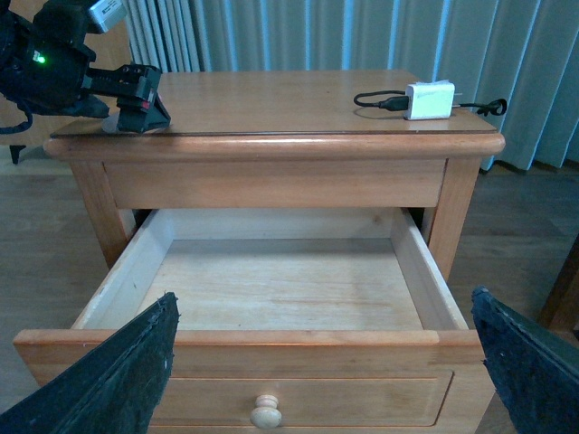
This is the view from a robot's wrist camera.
In this photo, of the surface at column 420, row 157 and the round knob at column 266, row 412, the one closer to the camera is the round knob at column 266, row 412.
Seen from the camera, the surface at column 55, row 244 lies at a depth of 110 cm.
Comparing the surface at column 549, row 106 with the drawer at column 271, row 342, the object at greater depth is the surface at column 549, row 106.
As far as I can tell, the surface at column 331, row 157 is 38 cm from the camera.
The camera sees the surface at column 218, row 169 at a depth of 39 cm.
The distance between the lens and the surface at column 25, row 326 is 81 cm.
